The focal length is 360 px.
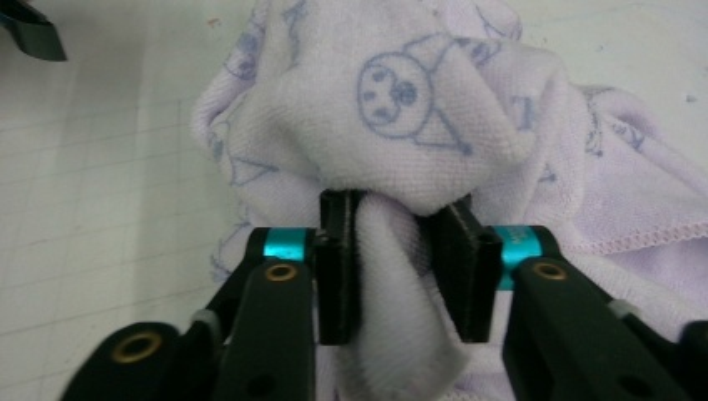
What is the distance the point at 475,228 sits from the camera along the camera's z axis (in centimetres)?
7.9

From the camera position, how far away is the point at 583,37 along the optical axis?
23.9cm

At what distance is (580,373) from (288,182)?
8.6 cm

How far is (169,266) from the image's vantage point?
15.4 cm

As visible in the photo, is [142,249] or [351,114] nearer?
[351,114]

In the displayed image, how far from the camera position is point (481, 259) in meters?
0.07

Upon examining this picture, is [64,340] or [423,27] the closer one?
[423,27]

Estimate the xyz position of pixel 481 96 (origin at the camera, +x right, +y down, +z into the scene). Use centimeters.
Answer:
(3.1, -2.5, 8.6)

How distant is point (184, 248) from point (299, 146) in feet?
0.31

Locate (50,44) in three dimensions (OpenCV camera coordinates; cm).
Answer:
(-11.4, -5.9, 13.6)

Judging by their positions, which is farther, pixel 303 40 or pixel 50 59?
pixel 50 59

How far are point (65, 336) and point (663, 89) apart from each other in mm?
324

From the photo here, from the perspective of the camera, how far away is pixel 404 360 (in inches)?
2.91

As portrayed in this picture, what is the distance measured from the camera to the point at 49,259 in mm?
157

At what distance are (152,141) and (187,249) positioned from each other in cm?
7.3

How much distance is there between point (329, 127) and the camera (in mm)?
88

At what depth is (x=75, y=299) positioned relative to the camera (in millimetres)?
147

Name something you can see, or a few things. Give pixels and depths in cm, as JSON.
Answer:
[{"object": "towel", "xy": [393, 251], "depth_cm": 8.5}]
